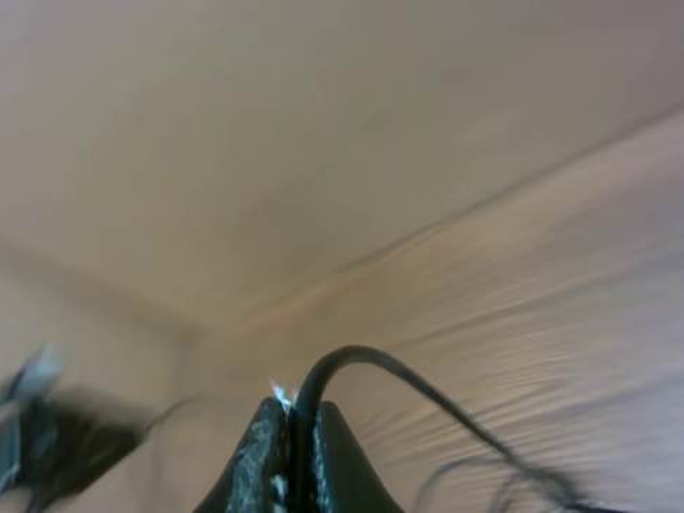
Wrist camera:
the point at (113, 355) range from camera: 98 centimetres
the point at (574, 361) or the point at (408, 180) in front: The point at (574, 361)
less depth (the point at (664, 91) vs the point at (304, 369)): The point at (664, 91)
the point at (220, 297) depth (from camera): 90 centimetres
